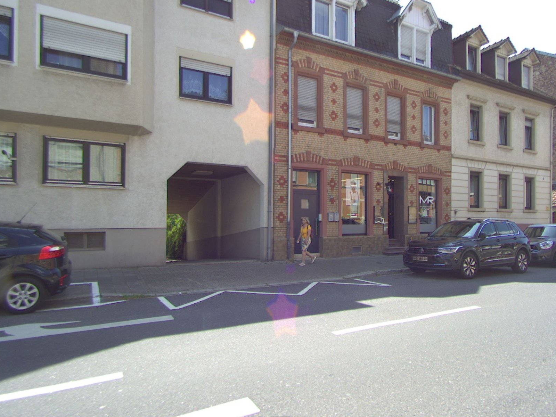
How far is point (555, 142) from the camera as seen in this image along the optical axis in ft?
93.0

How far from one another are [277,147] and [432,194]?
8655 mm

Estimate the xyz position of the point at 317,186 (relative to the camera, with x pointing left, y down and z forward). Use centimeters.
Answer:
(-149, -81, 1291)

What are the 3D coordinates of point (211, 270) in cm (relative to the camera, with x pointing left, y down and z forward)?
(191, 172, 987)

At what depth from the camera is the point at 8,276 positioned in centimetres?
569

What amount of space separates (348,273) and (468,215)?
33.5ft

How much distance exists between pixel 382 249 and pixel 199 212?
10.2 metres

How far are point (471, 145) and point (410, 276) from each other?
1053cm

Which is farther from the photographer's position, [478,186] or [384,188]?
[478,186]

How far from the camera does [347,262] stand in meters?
11.9

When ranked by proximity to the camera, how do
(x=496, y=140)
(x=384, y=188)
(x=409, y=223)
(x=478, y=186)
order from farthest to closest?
(x=496, y=140) > (x=478, y=186) > (x=409, y=223) > (x=384, y=188)

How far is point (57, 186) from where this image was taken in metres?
9.17

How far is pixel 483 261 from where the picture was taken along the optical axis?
9.68m

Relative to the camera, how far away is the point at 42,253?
5876 mm

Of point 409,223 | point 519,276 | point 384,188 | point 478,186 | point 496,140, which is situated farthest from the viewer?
point 496,140

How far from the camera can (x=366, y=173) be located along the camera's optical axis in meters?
13.9

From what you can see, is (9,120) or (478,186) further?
(478,186)

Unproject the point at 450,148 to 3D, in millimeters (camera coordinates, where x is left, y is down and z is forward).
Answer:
(-8238, -2741, 16298)

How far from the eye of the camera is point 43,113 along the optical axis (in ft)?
27.9

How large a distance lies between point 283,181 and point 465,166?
1024cm

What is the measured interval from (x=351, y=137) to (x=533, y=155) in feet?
43.5

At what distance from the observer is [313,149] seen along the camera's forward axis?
12751mm

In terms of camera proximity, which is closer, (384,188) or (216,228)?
(384,188)
